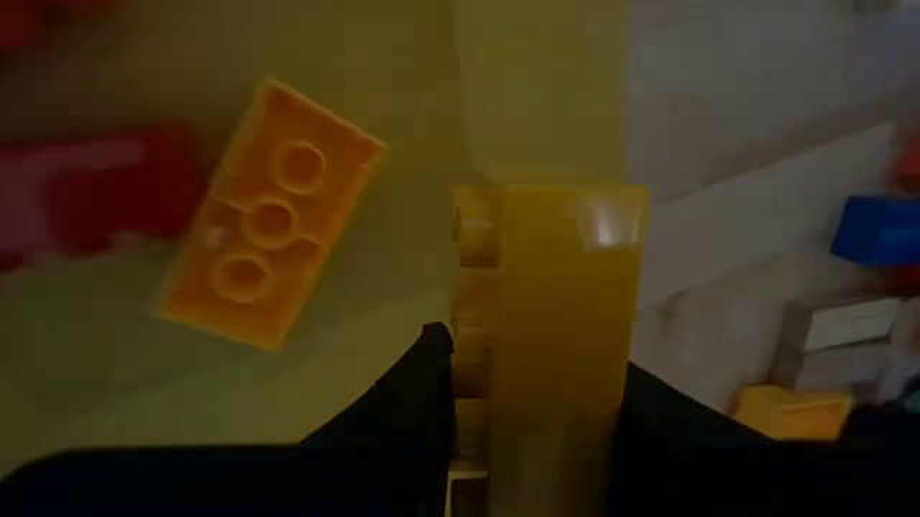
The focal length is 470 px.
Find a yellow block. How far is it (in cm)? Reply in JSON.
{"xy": [554, 331], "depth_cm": 6.7}
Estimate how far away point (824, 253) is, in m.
0.250
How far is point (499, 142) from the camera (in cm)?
15.9
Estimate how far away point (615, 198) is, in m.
0.063
